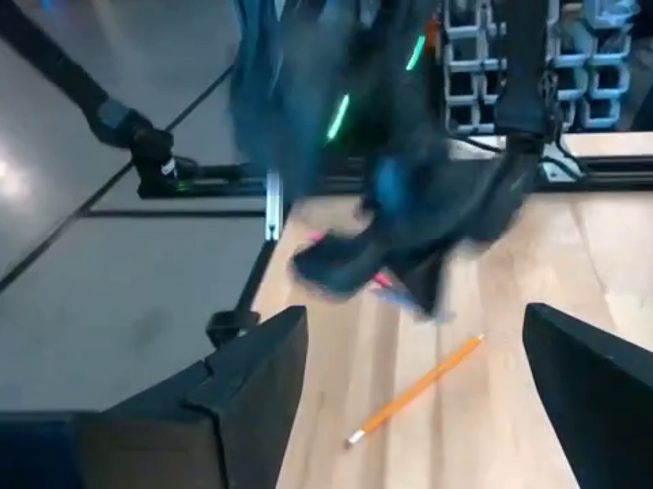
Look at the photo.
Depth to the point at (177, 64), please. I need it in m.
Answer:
It's about 4.090 meters away.
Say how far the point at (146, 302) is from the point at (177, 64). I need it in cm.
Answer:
Just about 295.8 centimeters.
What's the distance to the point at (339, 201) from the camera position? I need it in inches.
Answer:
Approximately 27.5 inches.
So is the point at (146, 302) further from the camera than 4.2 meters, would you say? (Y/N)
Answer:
N
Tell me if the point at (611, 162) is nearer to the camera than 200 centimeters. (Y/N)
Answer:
Y
